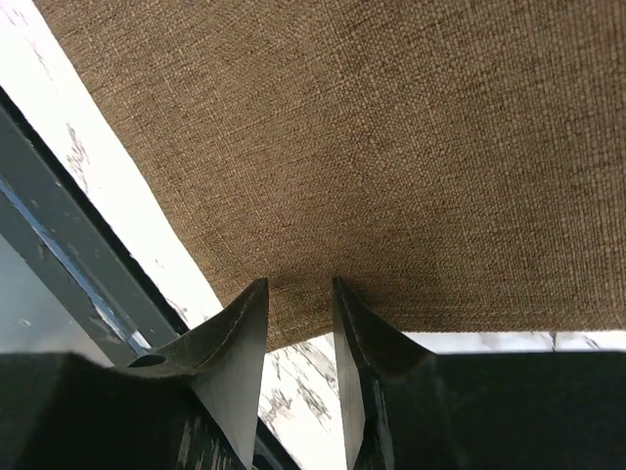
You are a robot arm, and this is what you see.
Which of these two is further from the camera: the point at <447, 47>, the point at <158, 179>? Answer: point at <158, 179>
Work out how far the point at <56, 415> is from the camera's viewpoint. Give it in centimetres. No need to be exact. Just the number. Answer: 3
How much distance separates the camera from the point at <331, 206> in centimetres? No need to be exact. Just the number. Answer: 12
Depth of the point at <190, 312> from the viewer in centimetres? No need to be exact. Just the number. Answer: 22
